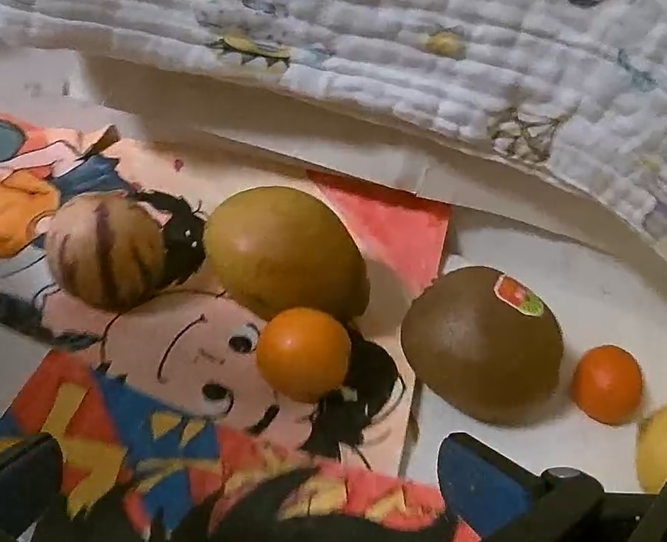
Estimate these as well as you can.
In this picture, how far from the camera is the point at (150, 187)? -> 313 mm
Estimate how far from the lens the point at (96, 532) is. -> 162 mm
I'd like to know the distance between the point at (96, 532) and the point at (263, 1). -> 219 mm
